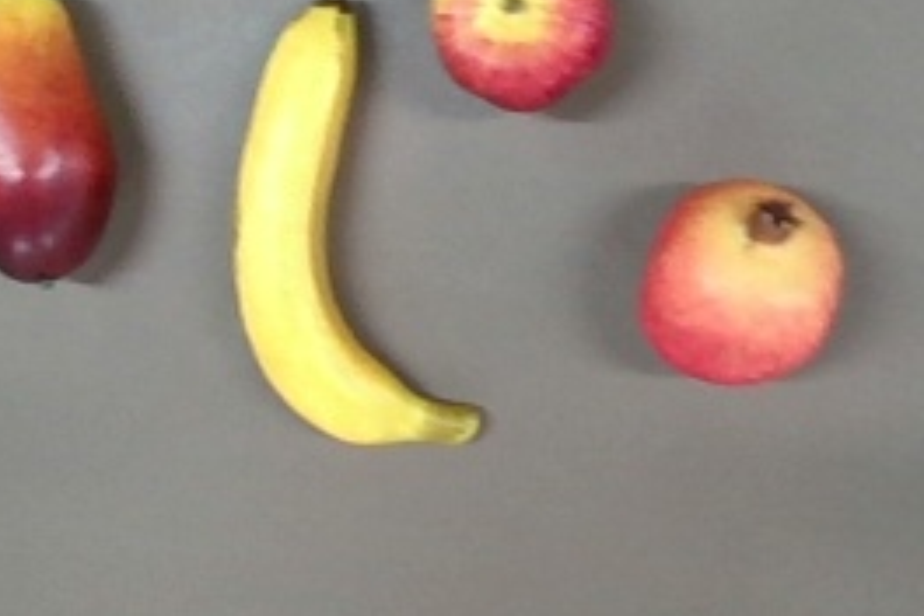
After turning the printed photo 180 degrees, which side of the banana is the apple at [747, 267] on, left or right? left
If this photo were rotated 90 degrees clockwise, would the banana be above or below the apple? above
